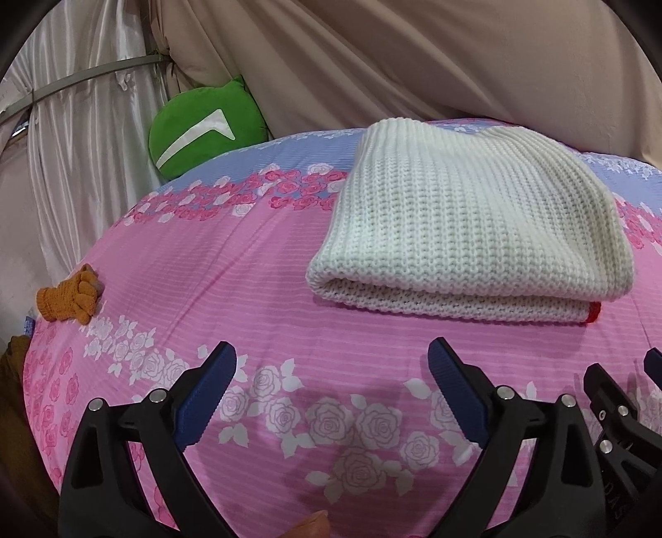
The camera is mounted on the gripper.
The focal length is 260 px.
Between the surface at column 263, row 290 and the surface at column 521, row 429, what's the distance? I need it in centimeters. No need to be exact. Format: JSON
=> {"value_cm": 19}
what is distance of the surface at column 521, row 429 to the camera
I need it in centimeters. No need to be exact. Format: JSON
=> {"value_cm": 5}
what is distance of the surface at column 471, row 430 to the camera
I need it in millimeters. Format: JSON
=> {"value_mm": 62}
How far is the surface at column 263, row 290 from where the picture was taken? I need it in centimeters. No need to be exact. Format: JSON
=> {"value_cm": 20}
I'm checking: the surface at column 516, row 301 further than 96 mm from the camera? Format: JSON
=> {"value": true}
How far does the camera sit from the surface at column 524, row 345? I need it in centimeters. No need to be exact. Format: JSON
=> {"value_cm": 12}
